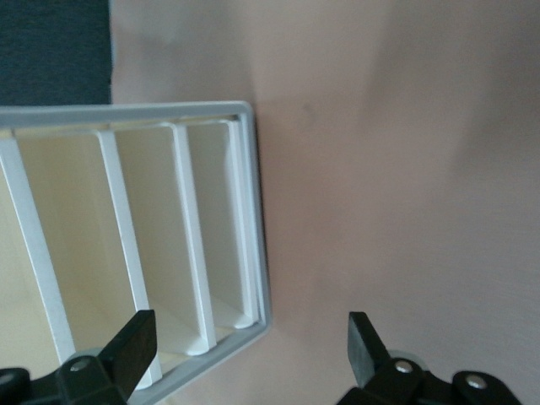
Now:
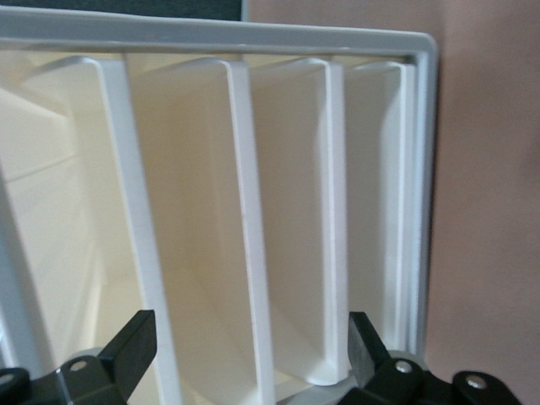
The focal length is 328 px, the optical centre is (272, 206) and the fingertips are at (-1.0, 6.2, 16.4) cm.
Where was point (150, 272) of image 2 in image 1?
[49, 288]
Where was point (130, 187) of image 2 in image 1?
[27, 228]
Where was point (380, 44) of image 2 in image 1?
[211, 111]
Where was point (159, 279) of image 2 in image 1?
[57, 292]
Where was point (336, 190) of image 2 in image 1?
[189, 211]
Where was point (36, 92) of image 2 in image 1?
out of view
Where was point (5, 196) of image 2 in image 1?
out of view
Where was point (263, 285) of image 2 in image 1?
[141, 285]
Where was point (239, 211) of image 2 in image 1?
[117, 233]
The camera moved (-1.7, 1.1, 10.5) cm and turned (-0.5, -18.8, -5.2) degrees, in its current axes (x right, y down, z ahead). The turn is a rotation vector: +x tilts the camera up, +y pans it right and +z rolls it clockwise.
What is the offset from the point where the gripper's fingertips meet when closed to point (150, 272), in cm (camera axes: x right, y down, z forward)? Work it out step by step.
Match in image 1: (49, 288)
Lens distortion: small, but there's too little parallax to triangulate reliably
Depth by eye ≈ 17.8 cm
Right of the camera = (x − centre x) × depth ÷ focal length = (150 − 272) × 17.8 ÷ 328 = -6.6 cm
Down from the camera = (y − centre y) × depth ÷ focal length = (272 − 206) × 17.8 ÷ 328 = 3.6 cm
From the fingertips = (right, down, depth) − fingertips = (-6.6, 3.6, 17.8) − (-1.0, 6.2, 16.4) = (-5.6, -2.6, 1.4) cm
Between the fingers? no
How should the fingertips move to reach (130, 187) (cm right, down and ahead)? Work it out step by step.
Match in image 1: (27, 228)
Lens distortion: small
Without the rotation = (27, 228) rotated by (0.5, 18.8, 5.2) degrees = (165, 208)
Parallax in x = 165 − 130 = 35 px
Pixels from centre = 165 − 272 = -107 px
Depth = (focal length × move right − pixels from centre × move ahead) ÷ parallax = (328 × (-1.7) − (-107) × 10.5) ÷ 35 = (-557.6 − (-1123.5)) ÷ 35 = 565.9 ÷ 35 = 16.2 cm
Right of the camera = (x − centre x) × depth ÷ focal length = (130 − 272) × 16.2 ÷ 328 = -7.0 cm
Down from the camera = (y − centre y) × depth ÷ focal length = (187 − 206) × 16.2 ÷ 328 = -0.9 cm
From the fingertips = (right, down, depth) − fingertips = (-7.0, -0.9, 16.2) − (-1.0, 6.2, 16.4) = (-6.0, -7.1, -0.2) cm
Between the fingers? no
